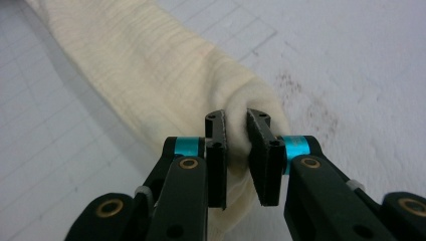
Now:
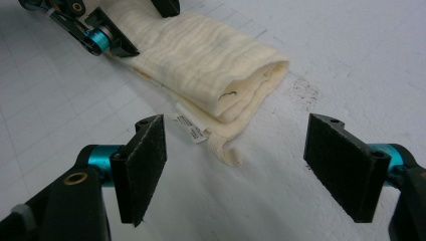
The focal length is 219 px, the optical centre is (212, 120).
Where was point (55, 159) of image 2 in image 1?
[29, 196]
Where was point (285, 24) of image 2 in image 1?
[301, 24]
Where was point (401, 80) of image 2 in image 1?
out of view
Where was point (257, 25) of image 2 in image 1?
[265, 25]
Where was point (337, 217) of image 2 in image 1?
out of view
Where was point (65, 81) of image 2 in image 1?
[42, 97]
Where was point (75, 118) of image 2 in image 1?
[52, 145]
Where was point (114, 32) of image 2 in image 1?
moved
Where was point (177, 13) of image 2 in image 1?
moved
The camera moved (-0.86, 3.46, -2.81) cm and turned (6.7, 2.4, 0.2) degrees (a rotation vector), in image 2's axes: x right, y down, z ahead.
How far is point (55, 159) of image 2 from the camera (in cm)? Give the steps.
Same point in image 1: (29, 196)
Lens distortion: small
Corrected for the turn = (29, 196) rotated by (-6.7, -2.4, -0.2) degrees = (3, 230)
Parallax in y = 230 − 159 = 71 px
Pixels from centre = 230 − 120 = 110 px
Depth = (focal length × move down − pixels from centre × move ahead) / parallax = (219 × 3.46 − 110 × (-2.81)) / 71 = (757.74 − (-309.1)) / 71 = 1066.84 / 71 = 15.0 cm
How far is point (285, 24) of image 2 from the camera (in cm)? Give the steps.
Same point in image 1: (301, 24)
Lens distortion: small
Corrected for the turn = (301, 24) rotated by (-6.7, -2.4, -0.2) degrees = (287, 54)
Parallax in y = 54 − 24 = 30 px
Pixels from centre = 54 − 120 = -66 px
Depth = (focal length × move down − pixels from centre × move ahead) / parallax = (219 × 3.46 − (-66) × (-2.81)) / 30 = (757.74 − 185.46) / 30 = 572.28 / 30 = 19.1 cm
